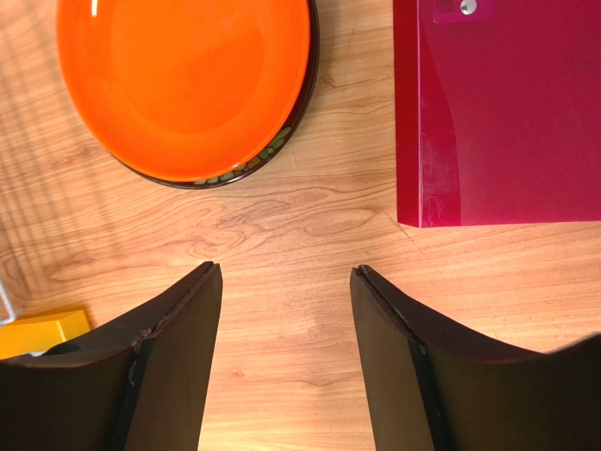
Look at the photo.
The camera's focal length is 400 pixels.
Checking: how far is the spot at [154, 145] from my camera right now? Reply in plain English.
The camera sees the spot at [154, 145] at a depth of 10 in.
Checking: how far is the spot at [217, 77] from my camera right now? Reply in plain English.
The camera sees the spot at [217, 77] at a depth of 9 in.
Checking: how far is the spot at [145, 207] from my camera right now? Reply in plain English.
The camera sees the spot at [145, 207] at a depth of 11 in.
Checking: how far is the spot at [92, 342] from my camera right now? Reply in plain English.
The camera sees the spot at [92, 342] at a depth of 3 in.
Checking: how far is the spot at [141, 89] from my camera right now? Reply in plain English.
The camera sees the spot at [141, 89] at a depth of 10 in.
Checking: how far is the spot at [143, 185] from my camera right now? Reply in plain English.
The camera sees the spot at [143, 185] at a depth of 11 in.
